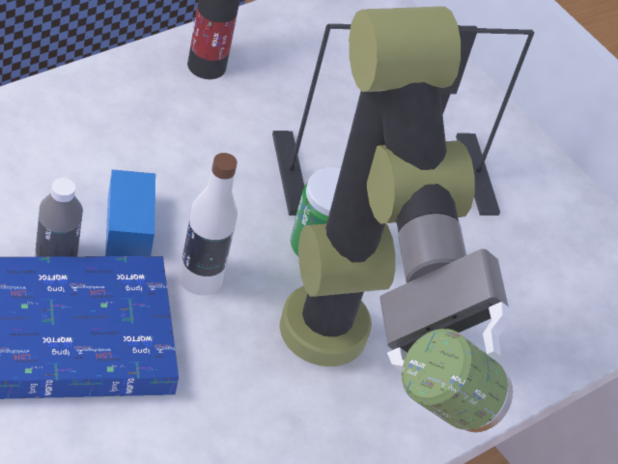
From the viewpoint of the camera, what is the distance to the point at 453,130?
2.460 m

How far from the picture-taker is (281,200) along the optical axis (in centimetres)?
229.6

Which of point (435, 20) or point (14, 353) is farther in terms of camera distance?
point (14, 353)

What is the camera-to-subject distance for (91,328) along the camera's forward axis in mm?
2036

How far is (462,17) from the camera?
2.560 metres

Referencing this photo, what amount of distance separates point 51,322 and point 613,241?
2.792 ft

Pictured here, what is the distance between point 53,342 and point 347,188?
422mm

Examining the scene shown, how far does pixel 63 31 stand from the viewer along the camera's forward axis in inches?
111.77

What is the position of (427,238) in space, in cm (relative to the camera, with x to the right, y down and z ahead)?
(13.1, 0.7, 178.2)

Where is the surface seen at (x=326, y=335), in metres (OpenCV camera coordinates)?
(0.023, 0.136, 2.103)

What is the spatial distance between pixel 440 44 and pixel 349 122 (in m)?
0.673

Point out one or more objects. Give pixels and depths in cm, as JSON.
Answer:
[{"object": "block", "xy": [130, 214], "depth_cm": 215.5}, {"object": "bottle", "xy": [210, 230], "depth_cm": 205.7}]

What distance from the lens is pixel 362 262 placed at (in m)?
1.998

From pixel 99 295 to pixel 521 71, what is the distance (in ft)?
2.628

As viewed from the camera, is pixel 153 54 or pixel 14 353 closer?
pixel 14 353

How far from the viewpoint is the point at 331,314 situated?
6.788 ft

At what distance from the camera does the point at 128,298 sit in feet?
6.820

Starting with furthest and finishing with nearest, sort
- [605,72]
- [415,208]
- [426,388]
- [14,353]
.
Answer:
[605,72], [14,353], [415,208], [426,388]
